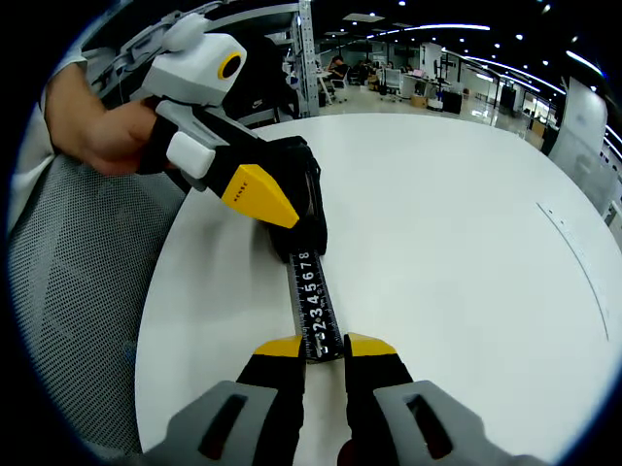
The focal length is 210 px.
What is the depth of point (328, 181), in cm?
25.5
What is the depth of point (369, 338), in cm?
9.6
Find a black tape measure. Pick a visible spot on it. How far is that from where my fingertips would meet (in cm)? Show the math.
Where the fingertips would meet: pixel (325, 332), depth ≈ 12.5 cm
Black tape measure: pixel (316, 320), depth ≈ 12.0 cm
Ahead = object depth − fingertip depth = 12.0 − 12.5 = -0.5 cm
Right of the fingertips ≈ -0.6 cm
Down from the fingertips ≈ -1.1 cm
Straight-line distance = √(ahead² + right² + down²) = √((-0.5)² + (-0.6)² + (-1.1)²) = 1.3 cm
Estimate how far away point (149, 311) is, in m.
0.144
